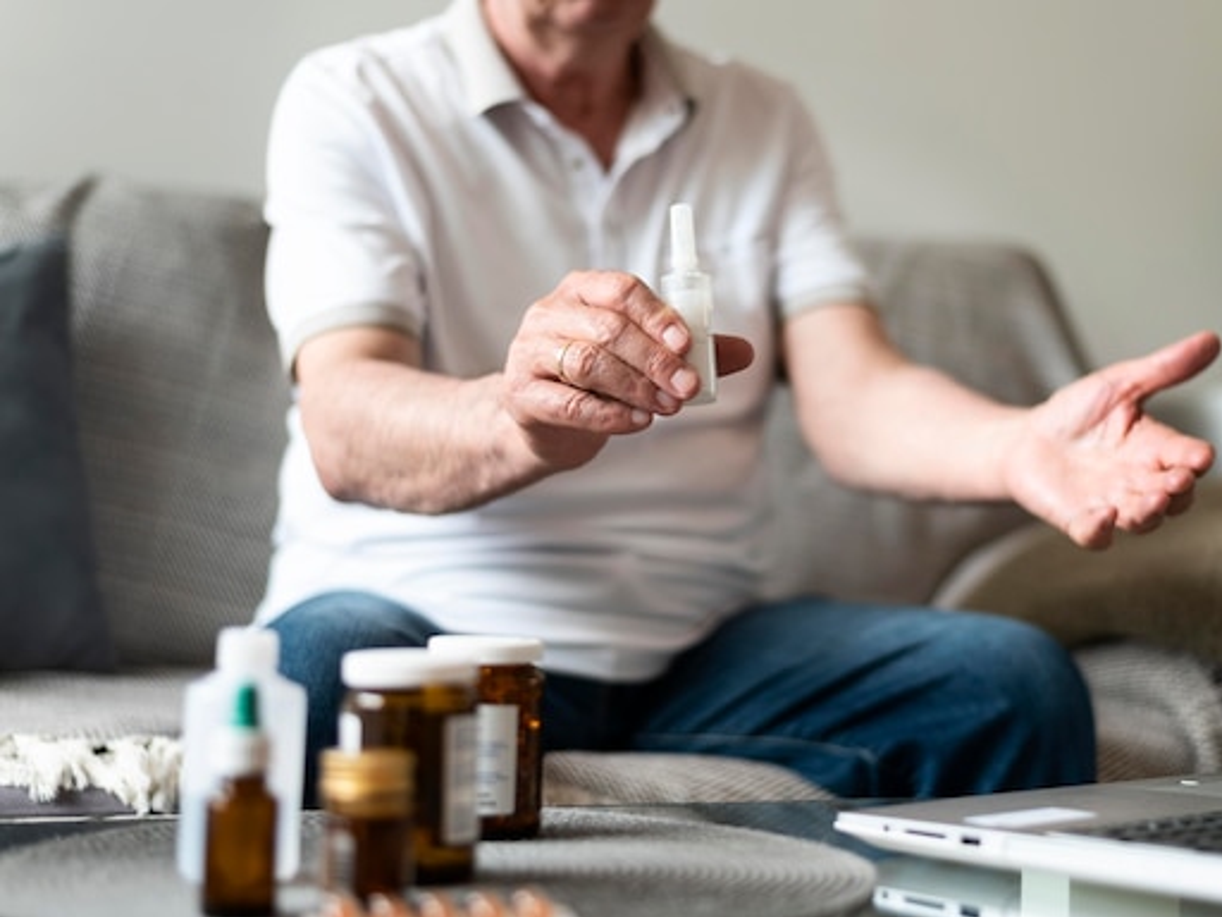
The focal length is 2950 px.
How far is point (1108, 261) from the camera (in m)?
3.371
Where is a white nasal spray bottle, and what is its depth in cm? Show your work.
Pixel: (690, 297)
Edges: (676, 204), (710, 402)
Apparent span = sqrt((710 - 676)^2 + (402 - 204)^2) = 201 px
Actual span: about 11.4 cm
Distance from the camera = focal length * actual span / apparent span = 2950 * 11.4 / 201 = 167.3 cm
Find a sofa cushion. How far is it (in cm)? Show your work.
Pixel: (175, 411)
Edges: (165, 192), (184, 665)
Apparent span = sqrt((184 - 165)^2 + (665 - 192)^2) = 473 px
Actual span: about 41.2 cm
Distance from the camera = focal length * actual span / apparent span = 2950 * 41.2 / 473 = 257.0 cm
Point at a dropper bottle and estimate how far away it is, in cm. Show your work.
Pixel: (239, 817)
Edges: (237, 915), (244, 684)
Apparent span = sqrt((244 - 237)^2 + (915 - 684)^2) = 231 px
Actual span: about 10.3 cm
Distance from the camera = focal length * actual span / apparent span = 2950 * 10.3 / 231 = 131.5 cm
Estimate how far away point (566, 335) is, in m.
1.706
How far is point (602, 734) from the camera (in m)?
2.203
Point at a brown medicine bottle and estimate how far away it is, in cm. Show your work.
Pixel: (430, 739)
Edges: (390, 650), (466, 879)
Apparent span = sqrt((466 - 390)^2 + (879 - 650)^2) = 241 px
Actual span: about 11.3 cm
Distance from the camera = focal length * actual span / apparent span = 2950 * 11.3 / 241 = 138.3 cm
